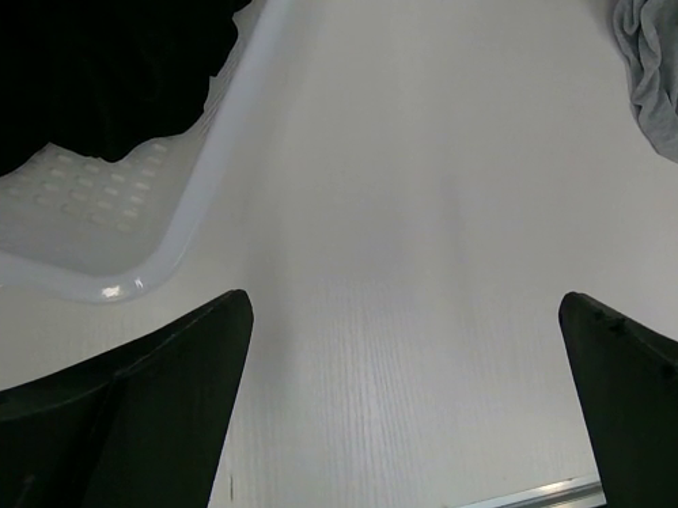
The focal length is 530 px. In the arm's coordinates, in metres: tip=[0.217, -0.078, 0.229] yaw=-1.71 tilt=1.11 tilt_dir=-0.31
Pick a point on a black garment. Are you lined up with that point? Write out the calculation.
Black garment: at (108, 3)
Going straight down, the gripper lands at: (306, 331)
Offset right in the picture ~ -0.126 m
Offset up in the picture ~ 0.168 m
Picture right, in the arm's axes = (cos(yaw), sin(yaw)) = (cos(-1.71), sin(-1.71)) = (-0.139, -0.990)
Picture up, in the arm's axes = (-sin(yaw), cos(yaw)) = (0.990, -0.139)
Move = offset right * picture right + offset up * picture up = -0.126 * (-0.139, -0.990) + 0.168 * (0.990, -0.139) = (0.184, 0.101) m
New position = tip + move = (0.217, -0.078) + (0.184, 0.101) = (0.401, 0.023) m
Distance to move = sqrt(0.184**2 + 0.101**2) = 0.210 m
Lined up (within 0.02 m)? 0.210 >= 0.02, so no
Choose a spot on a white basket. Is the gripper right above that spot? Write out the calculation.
White basket: at (90, 230)
Going straight down, the gripper lands at: (306, 331)
Offset right in the picture ~ -0.136 m
Offset up in the picture ~ 0.058 m
Picture right, in the arm's axes = (cos(yaw), sin(yaw)) = (cos(-1.71), sin(-1.71)) = (-0.139, -0.990)
Picture up, in the arm's axes = (-sin(yaw), cos(yaw)) = (0.990, -0.139)
Move = offset right * picture right + offset up * picture up = -0.136 * (-0.139, -0.990) + 0.058 * (0.990, -0.139) = (0.076, 0.127) m
New position = tip + move = (0.217, -0.078) + (0.076, 0.127) = (0.293, 0.049) m
Distance to move = sqrt(0.076**2 + 0.127**2) = 0.148 m
Lined up (within 0.02 m)? 0.148 >= 0.02, so no
